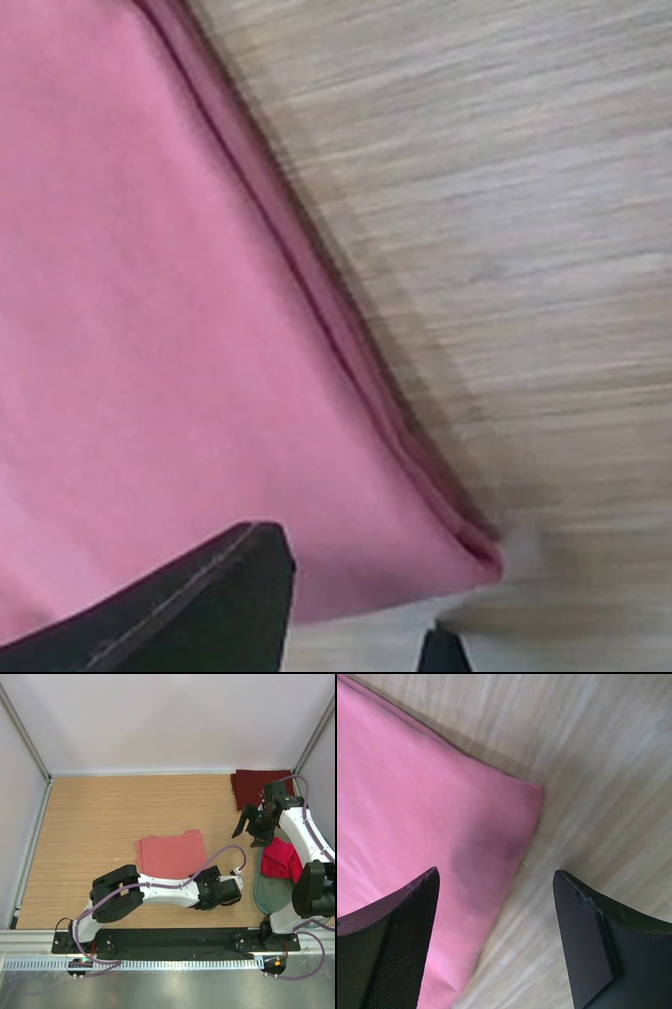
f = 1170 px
Please tell me the depth of the salmon shirt near column 4, row 258 as seen from the camera.
1) 32.7 centimeters
2) 15.7 centimeters
1
Work out how far the point at column 270, row 482 is from the camera's viewpoint.
1) 144.7 centimeters
2) 32.8 centimeters
3) 53.8 centimeters
4) 88.3 centimeters
2
If I'm looking through this camera, how far away is the point at column 365, row 160?
1) 28.5 centimeters
2) 16.0 centimeters
1
